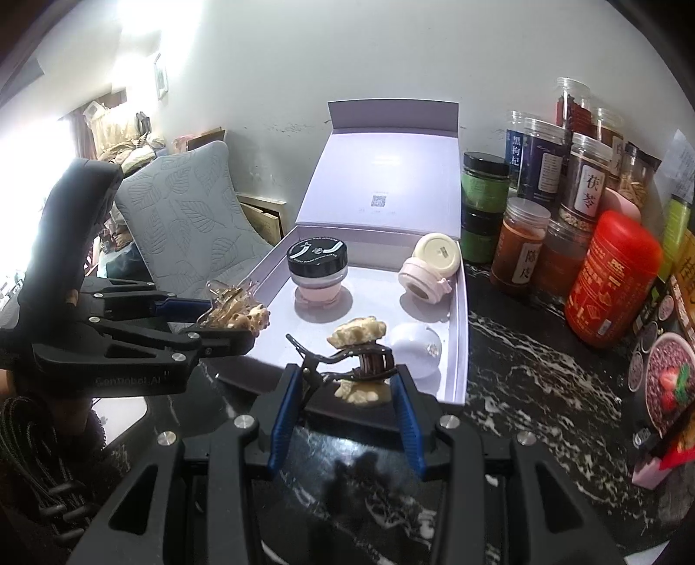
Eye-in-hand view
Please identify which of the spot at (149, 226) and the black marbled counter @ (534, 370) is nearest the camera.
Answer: black marbled counter @ (534, 370)
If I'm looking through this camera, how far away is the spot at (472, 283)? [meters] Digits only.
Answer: 0.340
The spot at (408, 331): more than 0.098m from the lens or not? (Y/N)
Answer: Y
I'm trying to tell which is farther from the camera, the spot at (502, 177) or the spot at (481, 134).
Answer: spot at (481, 134)
